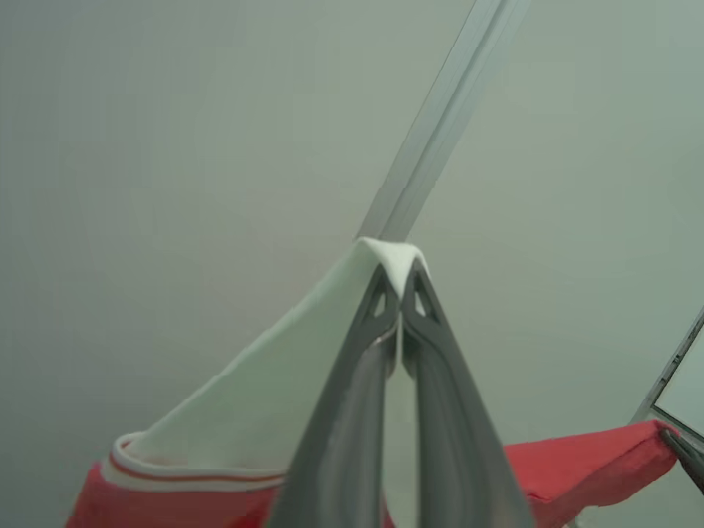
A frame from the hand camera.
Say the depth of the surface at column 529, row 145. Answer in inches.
About 18.9in.
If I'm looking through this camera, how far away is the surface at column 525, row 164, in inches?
About 19.3in.
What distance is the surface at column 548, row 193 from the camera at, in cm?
About 52.8cm.
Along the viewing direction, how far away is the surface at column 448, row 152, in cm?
About 44.3cm.
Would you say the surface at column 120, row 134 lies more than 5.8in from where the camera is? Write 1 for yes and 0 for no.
1
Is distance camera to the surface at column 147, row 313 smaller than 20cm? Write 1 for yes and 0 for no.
0
